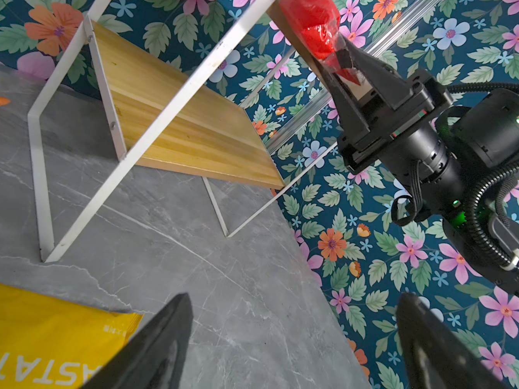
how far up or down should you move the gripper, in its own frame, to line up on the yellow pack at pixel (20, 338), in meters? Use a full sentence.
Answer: The up/down offset of the yellow pack at pixel (20, 338) from the tool axis, in gripper coordinates, is 0.124 meters down.
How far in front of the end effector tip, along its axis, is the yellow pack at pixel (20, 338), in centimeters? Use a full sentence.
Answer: To be level with the yellow pack at pixel (20, 338), the gripper must still advance 6.6 centimeters.
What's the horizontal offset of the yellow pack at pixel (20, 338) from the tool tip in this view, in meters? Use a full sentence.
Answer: Centering the tool tip on the yellow pack at pixel (20, 338) calls for a sideways translation of 0.221 meters left.
